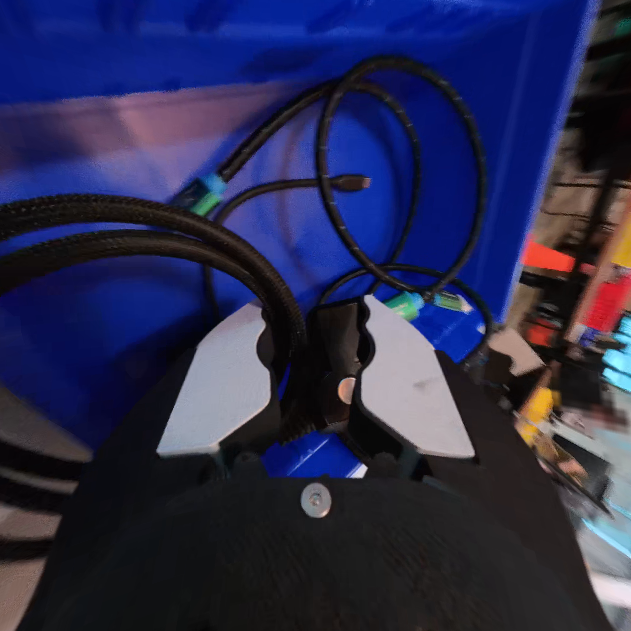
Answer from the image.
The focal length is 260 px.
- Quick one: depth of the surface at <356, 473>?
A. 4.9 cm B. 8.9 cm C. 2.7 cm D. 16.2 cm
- D. 16.2 cm
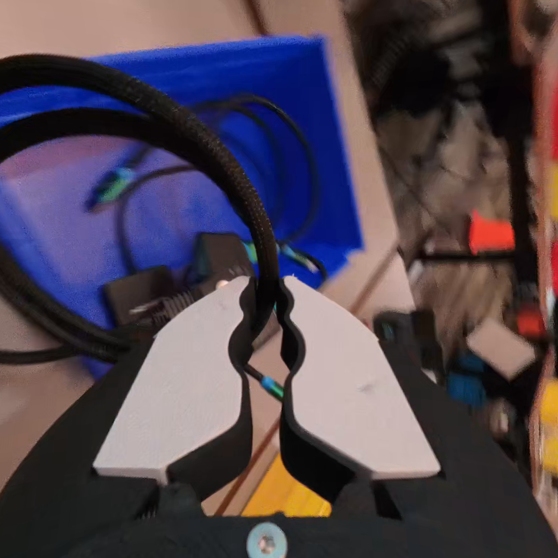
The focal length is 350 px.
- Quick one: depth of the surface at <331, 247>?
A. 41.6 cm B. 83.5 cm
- A. 41.6 cm
